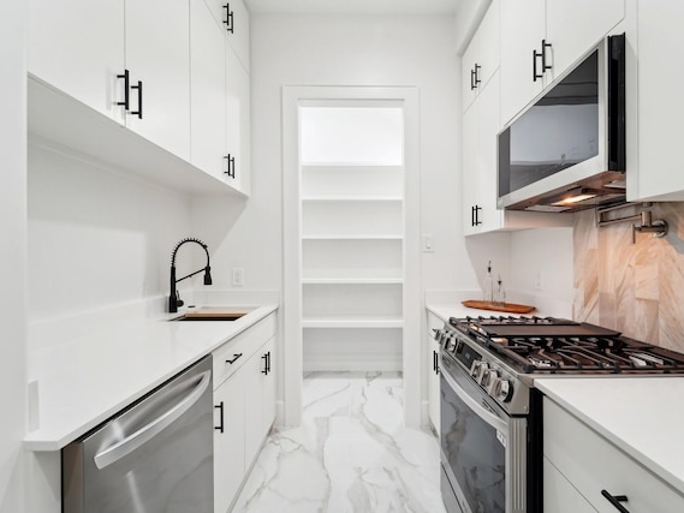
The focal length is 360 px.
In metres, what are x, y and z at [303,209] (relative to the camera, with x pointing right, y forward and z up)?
(-0.38, 3.69, 0.47)

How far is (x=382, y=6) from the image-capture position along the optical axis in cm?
245

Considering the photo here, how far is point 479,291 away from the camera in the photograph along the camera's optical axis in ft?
8.31

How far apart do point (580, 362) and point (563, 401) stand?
0.93ft

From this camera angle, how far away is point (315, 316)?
11.8 feet

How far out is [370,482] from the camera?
194 centimetres

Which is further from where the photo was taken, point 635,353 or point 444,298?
point 444,298

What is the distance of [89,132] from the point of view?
1.28 metres

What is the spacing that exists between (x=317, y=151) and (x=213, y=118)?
1896 mm

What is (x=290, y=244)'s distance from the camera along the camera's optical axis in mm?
2566

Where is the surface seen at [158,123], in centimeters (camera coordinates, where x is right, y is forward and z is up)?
(-68, 140, 50)

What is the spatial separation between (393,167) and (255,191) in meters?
1.56

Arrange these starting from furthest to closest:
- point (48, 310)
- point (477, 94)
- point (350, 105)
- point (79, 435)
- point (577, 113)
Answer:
1. point (350, 105)
2. point (477, 94)
3. point (48, 310)
4. point (577, 113)
5. point (79, 435)

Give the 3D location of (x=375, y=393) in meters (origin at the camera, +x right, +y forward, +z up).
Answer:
(0.29, 3.12, -1.17)

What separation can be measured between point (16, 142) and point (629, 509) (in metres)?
1.33

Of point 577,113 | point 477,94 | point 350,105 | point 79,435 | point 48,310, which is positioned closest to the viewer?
point 79,435

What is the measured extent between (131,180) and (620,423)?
2.14m

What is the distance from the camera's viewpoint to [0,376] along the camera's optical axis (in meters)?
0.66

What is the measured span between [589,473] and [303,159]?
3.48 meters

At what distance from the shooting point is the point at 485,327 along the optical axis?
1.59m

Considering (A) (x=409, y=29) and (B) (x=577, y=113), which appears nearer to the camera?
(B) (x=577, y=113)

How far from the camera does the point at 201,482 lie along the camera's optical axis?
4.18ft
